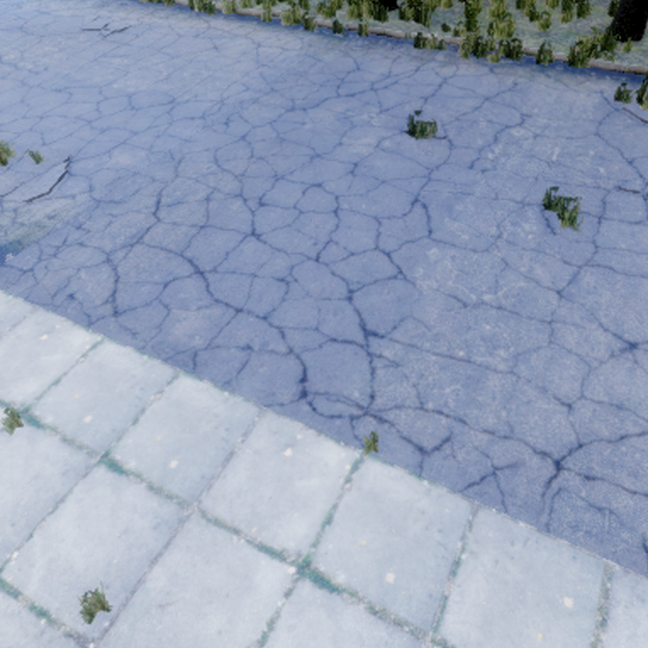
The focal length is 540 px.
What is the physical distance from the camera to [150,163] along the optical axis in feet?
27.0

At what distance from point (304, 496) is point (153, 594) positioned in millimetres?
1205

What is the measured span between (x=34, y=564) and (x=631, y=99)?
1009 cm

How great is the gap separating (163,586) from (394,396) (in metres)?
2.28

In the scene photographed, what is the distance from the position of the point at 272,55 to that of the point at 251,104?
2.26m

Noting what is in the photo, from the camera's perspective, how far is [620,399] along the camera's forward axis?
190 inches

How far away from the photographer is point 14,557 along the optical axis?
15.1 ft

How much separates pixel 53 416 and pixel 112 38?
10.1 meters

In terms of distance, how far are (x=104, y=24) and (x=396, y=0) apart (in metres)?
7.00

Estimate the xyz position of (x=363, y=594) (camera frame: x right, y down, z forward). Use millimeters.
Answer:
(308, 1847, 4114)

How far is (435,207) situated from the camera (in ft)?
22.7

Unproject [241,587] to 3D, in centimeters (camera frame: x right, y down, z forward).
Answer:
(-55, 182, 425)

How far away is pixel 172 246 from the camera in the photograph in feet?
22.5

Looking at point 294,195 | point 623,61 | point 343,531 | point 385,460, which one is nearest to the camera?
point 343,531

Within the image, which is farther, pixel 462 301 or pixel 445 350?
pixel 462 301

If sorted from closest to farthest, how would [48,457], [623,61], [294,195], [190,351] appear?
[48,457], [190,351], [294,195], [623,61]

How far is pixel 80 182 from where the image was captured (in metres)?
8.02

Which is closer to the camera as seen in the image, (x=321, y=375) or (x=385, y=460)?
(x=385, y=460)

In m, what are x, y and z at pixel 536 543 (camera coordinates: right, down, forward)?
(1.60, 1.59, 4.17)

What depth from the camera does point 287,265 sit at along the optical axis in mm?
6441

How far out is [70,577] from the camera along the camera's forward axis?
175 inches

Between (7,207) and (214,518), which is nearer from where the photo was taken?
(214,518)

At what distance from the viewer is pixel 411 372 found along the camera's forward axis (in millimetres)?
5276
